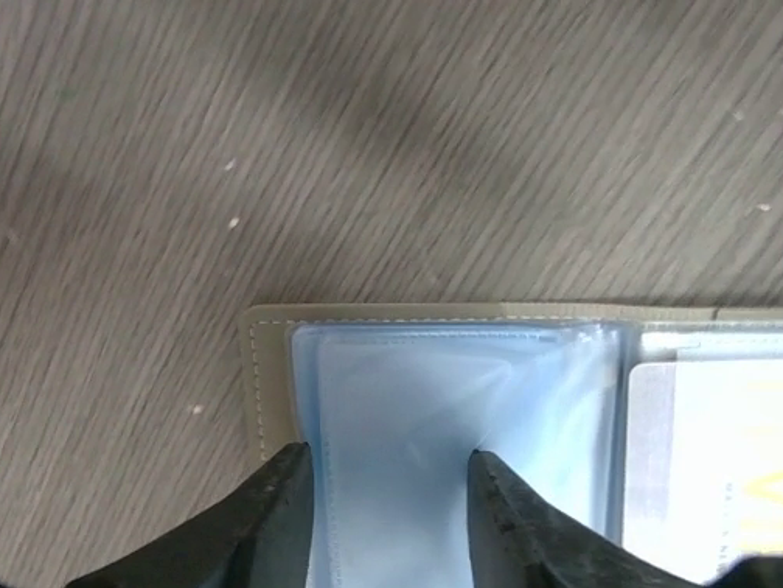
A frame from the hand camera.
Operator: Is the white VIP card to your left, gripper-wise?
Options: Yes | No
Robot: No
